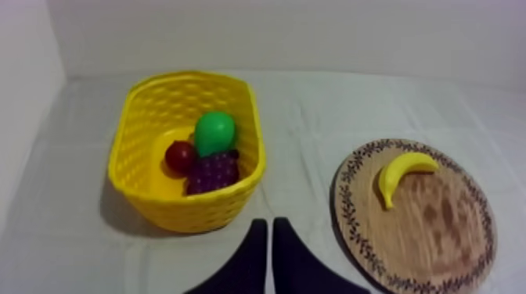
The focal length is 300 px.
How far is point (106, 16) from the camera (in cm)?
52.0
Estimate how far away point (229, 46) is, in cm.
61.7
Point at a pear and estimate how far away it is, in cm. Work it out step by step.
Location: (214, 130)
Opposite edges: (193, 137), (235, 129)
Size in pixels = √((235 − 193)² + (137 − 129)²) = 43 px
True size ≈ 6.1 cm
Depth = focal length × true size ÷ size in pixels = 300 × 6.1 ÷ 43 = 42.6 cm
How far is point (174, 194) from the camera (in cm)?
41.6
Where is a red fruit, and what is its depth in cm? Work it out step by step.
Location: (179, 155)
Opposite edges: (174, 169), (187, 142)
Size in pixels = √((187 − 174)² + (169 − 142)²) = 30 px
True size ≈ 4.3 cm
Depth = focal length × true size ÷ size in pixels = 300 × 4.3 ÷ 30 = 43.0 cm
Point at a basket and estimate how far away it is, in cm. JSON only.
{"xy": [188, 211], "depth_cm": 31.3}
